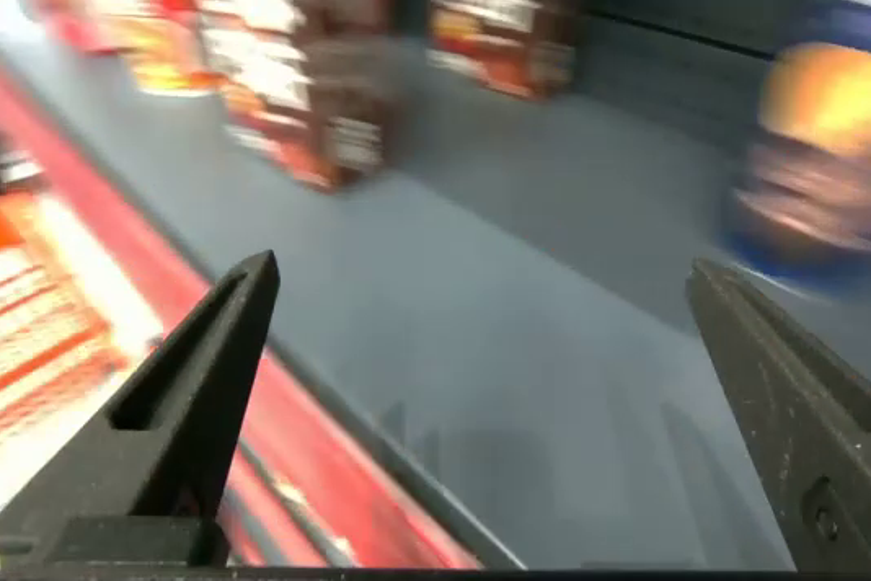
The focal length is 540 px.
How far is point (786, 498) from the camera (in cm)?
9.1
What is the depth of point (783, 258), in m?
0.268
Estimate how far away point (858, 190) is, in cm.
24.0
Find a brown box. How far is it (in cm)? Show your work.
Location: (503, 33)
Edge pixels: (434, 45), (573, 45)
Size in the image = 573 - 434 = 139 px
True size ~ 10.6 cm
Distance from the camera = focal length * true size / size in the image = 540 * 10.6 / 139 = 41.2 cm
